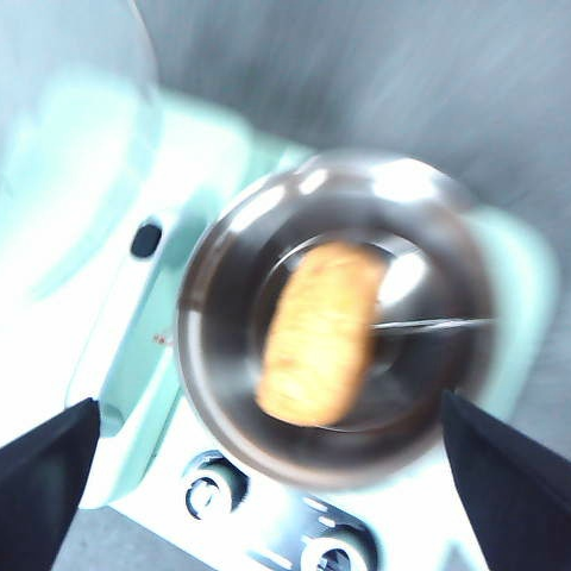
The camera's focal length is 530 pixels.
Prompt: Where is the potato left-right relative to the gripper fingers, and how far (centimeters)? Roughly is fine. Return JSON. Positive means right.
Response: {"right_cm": 2}

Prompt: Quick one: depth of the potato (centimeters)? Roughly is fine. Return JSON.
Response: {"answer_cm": 25}

